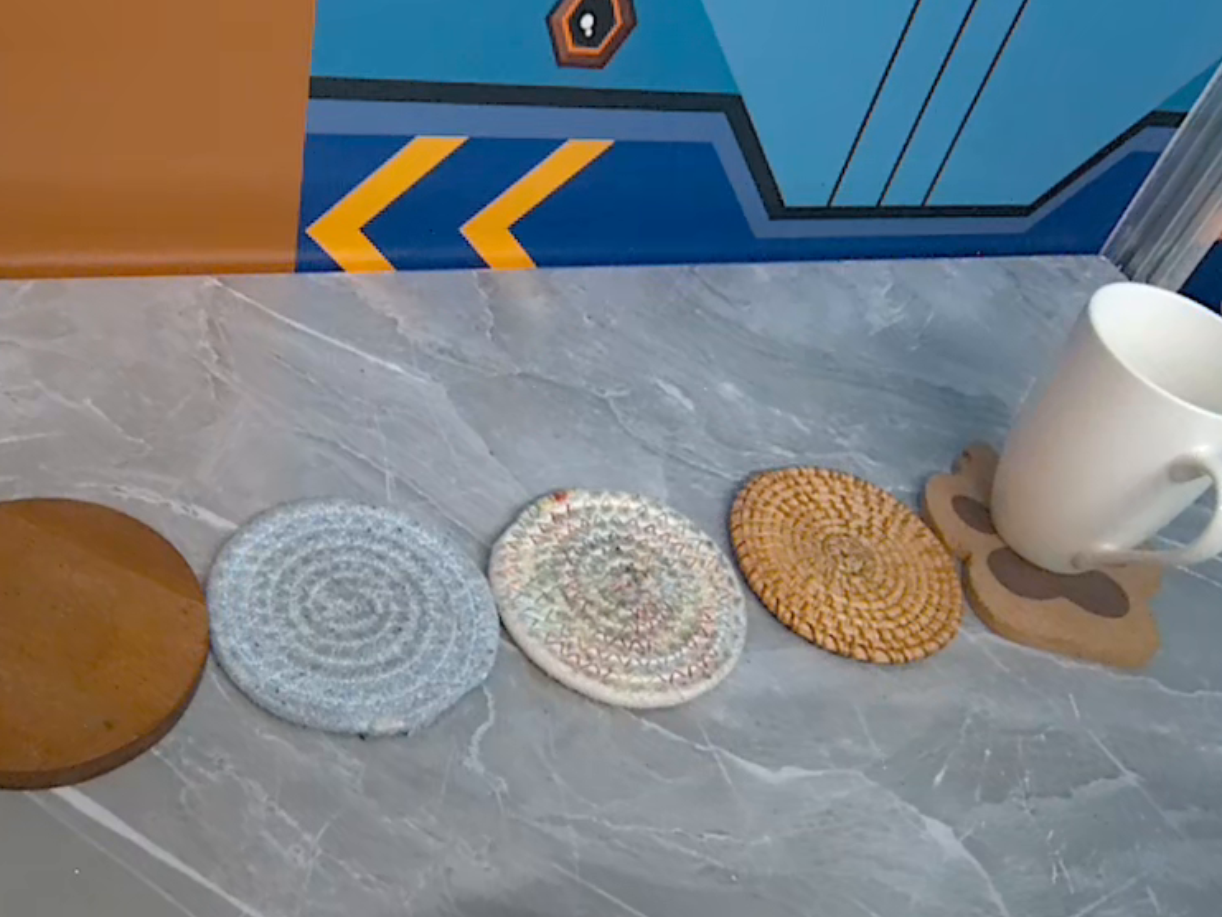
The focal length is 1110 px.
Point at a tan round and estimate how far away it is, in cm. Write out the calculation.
Location: (850, 571)
Edges: (732, 508), (961, 622)
Size in pixels = sqrt((961 - 732)^2 + (622 - 508)^2) = 256 px
True size: about 10.8 cm
Distance from the camera = focal length * true size / size in pixels = 1110 * 10.8 / 256 = 46.8 cm
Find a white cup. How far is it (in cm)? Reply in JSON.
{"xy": [1156, 399], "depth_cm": 43.1}
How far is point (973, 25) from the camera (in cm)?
60.9
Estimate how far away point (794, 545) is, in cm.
48.8
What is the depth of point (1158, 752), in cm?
46.5
